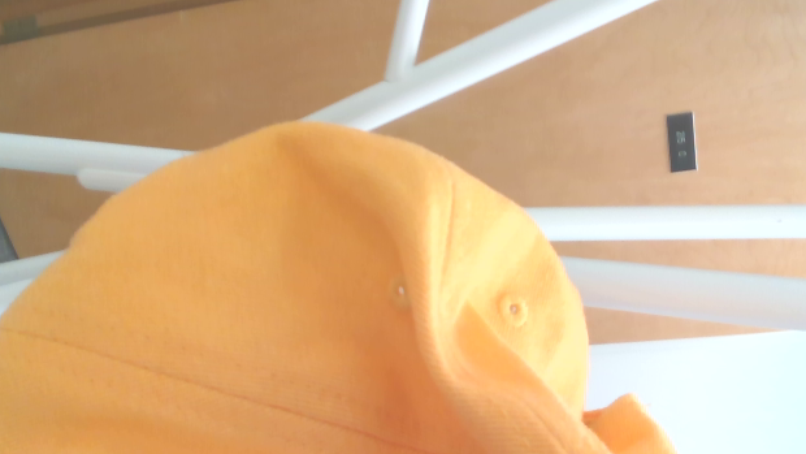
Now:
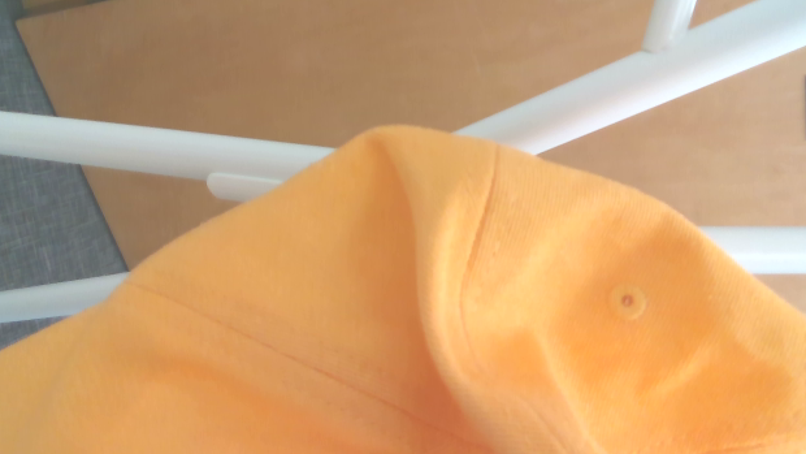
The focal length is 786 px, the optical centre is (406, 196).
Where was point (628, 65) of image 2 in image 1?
[373, 89]
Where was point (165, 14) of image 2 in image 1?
[79, 54]
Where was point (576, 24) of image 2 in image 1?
hidden
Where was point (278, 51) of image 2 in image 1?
[190, 89]
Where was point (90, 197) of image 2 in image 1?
[2, 231]
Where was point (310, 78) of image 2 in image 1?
[220, 115]
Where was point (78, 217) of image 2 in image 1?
out of view
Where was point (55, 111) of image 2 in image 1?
out of view
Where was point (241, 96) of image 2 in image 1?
[153, 132]
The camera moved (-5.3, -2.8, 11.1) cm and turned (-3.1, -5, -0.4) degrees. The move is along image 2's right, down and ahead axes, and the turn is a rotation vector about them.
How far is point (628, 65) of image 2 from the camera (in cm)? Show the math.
In image 1: (373, 89)
Lens distortion: small
With the camera's turn undone = (373, 89) rotated by (3.1, 5, 0.4) degrees = (443, 45)
Parallax in x = 443 - 628 = -185 px
Pixels from centre = 443 - 406 = 37 px
Depth = (focal length * move right - pixels from centre * move ahead) / parallax = (786 * (-5.3) - 37 * 11.1) / (-185) = (-4165.8 - 410.7) / (-185) = -4576.5 / (-185) = 24.7 cm
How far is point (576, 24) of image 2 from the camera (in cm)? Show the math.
In image 1: hidden, so can't triangulate
Depth by eye ~ 143.2 cm
